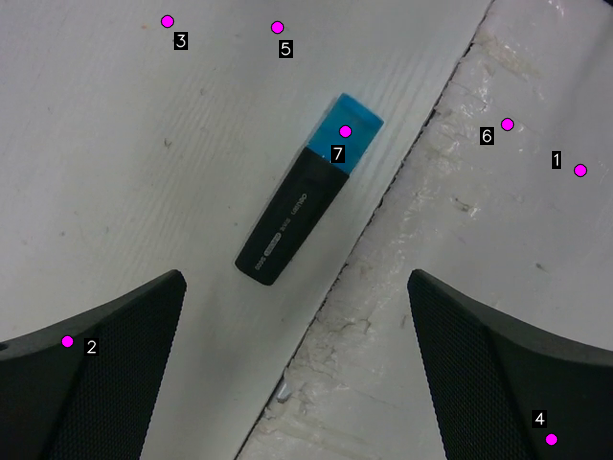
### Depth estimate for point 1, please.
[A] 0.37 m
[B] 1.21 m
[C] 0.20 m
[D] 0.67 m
[C]

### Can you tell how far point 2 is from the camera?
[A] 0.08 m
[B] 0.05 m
[A]

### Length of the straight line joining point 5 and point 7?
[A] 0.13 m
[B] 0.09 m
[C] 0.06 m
[C]

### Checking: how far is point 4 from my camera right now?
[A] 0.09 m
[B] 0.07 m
[B]

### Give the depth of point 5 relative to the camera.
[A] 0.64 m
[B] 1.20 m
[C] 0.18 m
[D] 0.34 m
[C]

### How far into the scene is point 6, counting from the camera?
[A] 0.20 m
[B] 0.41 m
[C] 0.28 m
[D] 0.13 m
[A]

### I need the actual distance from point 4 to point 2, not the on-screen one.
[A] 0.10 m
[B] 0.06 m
[A]

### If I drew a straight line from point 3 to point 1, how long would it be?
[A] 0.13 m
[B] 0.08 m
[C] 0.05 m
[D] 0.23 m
[D]

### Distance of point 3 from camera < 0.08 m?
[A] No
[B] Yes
[A]

